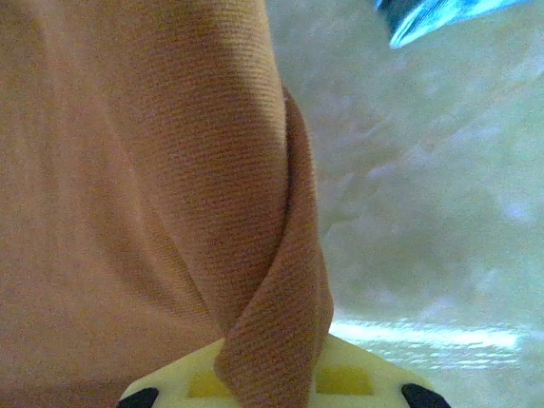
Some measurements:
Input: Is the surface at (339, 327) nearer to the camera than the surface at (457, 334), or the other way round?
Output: The surface at (457, 334).
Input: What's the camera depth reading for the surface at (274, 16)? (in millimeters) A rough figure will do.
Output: Approx. 238 mm.
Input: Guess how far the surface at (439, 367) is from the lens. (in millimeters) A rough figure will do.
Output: Approx. 224 mm.
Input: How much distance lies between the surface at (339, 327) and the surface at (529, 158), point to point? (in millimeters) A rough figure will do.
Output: Approx. 152 mm.
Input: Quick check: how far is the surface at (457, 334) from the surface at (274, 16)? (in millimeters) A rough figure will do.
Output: Approx. 227 mm.
